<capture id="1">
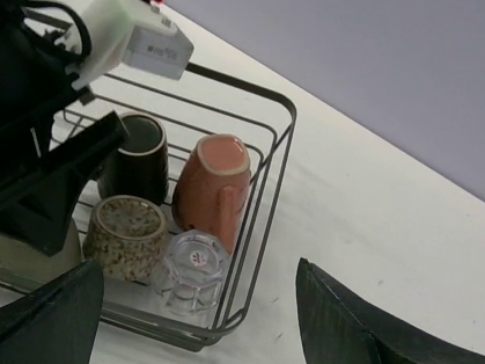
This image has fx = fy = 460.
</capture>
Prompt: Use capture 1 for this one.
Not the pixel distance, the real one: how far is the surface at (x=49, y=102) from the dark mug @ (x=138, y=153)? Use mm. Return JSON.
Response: {"estimate_mm": 126}

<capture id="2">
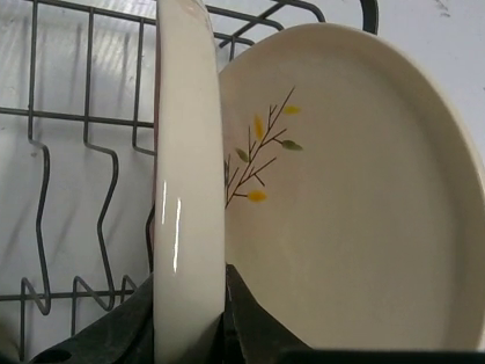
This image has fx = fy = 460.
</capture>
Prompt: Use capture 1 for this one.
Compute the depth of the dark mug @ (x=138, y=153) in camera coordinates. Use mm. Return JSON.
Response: {"estimate_mm": 375}

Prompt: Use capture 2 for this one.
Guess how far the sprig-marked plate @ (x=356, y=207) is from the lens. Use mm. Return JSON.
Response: {"estimate_mm": 194}

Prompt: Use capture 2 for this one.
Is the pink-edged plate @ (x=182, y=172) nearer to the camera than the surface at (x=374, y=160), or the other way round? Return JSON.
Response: {"estimate": "pink-edged plate @ (x=182, y=172)"}

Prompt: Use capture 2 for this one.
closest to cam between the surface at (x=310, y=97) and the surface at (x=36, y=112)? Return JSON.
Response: {"estimate": "surface at (x=310, y=97)"}

